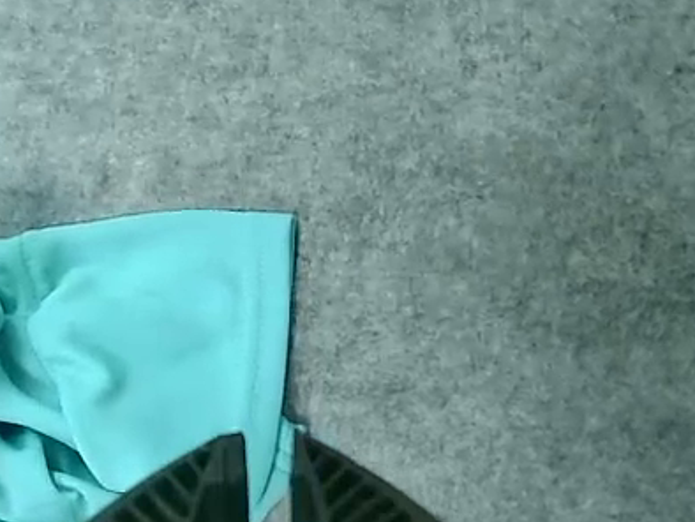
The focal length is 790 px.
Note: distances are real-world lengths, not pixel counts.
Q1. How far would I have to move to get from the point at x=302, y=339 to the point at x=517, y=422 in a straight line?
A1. Straight line: 8.0cm.

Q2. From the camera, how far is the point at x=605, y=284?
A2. Close to 28.2cm.

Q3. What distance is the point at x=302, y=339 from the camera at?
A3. About 28.2cm from the camera.

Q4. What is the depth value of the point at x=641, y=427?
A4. The depth is 27.6cm.

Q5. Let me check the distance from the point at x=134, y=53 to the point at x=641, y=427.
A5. About 22.4cm.

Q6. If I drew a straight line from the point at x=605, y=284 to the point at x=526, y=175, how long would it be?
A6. It's about 4.7cm.

